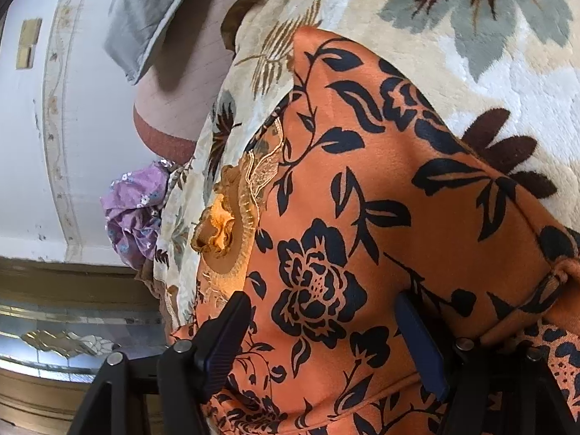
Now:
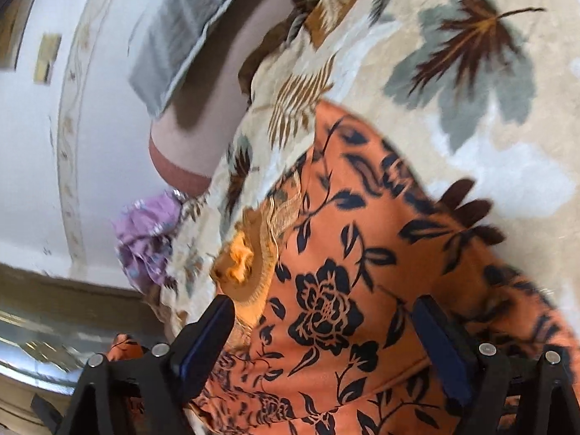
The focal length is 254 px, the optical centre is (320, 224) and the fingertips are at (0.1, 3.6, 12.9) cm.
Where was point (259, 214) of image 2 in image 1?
[238, 172]
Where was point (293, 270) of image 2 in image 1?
[274, 236]
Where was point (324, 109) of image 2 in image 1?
[305, 35]
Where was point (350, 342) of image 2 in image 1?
[347, 330]
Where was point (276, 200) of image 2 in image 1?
[256, 153]
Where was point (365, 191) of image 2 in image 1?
[361, 126]
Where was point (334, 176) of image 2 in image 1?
[319, 112]
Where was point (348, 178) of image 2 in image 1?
[338, 113]
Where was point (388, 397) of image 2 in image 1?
[393, 400]
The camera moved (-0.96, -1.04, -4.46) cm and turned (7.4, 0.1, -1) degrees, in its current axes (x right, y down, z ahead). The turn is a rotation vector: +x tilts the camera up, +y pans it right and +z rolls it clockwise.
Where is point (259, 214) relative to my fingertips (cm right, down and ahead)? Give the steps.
In image 1: (238, 172)
Lens distortion: too large to triangulate
Depth: about 28.8 cm
Right of the camera = (x - centre x) * depth / focal length = (259 - 320) * 28.8 / 254 = -6.9 cm
Down from the camera = (y - centre y) * depth / focal length = (214 - 224) * 28.8 / 254 = -1.1 cm
From the fingertips = (right, down, depth) - fingertips = (-6.9, -1.1, 28.8) - (0.1, 3.6, 12.9) = (-7.0, -4.7, 15.9) cm
Would the fingertips close on that exact spot? no
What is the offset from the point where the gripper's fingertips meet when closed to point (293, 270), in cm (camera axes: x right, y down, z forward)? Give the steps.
In image 1: (274, 236)
Lens distortion: small
Without the rotation = (274, 236) rotated by (-7.4, -0.1, 1) degrees = (272, 268)
Parallax in x = 272 - 293 = -21 px
Pixels from centre = 272 - 320 = -48 px
Depth = (focal length * move right - pixels from centre * move ahead) / parallax = (254 * (-0.96) - (-48) * (-4.46)) / (-21) = (-243.84 - 214.08) / (-21) = -457.92 / (-21) = 21.8 cm
Right of the camera = (x - centre x) * depth / focal length = (293 - 320) * 21.8 / 254 = -2.3 cm
Down from the camera = (y - centre y) * depth / focal length = (270 - 224) * 21.8 / 254 = 3.9 cm
From the fingertips = (right, down, depth) - fingertips = (-2.3, 3.9, 21.8) - (0.1, 3.6, 12.9) = (-2.4, 0.3, 8.9) cm
Would the fingertips close on that exact spot? no
